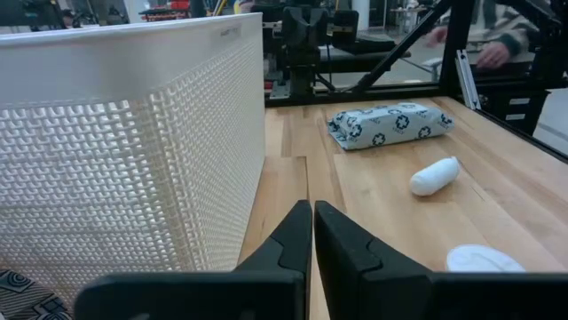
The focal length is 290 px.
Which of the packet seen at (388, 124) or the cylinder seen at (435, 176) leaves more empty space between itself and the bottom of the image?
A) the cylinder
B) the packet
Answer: B) the packet
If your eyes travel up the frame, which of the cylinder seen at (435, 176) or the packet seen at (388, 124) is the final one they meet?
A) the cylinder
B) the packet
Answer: B) the packet
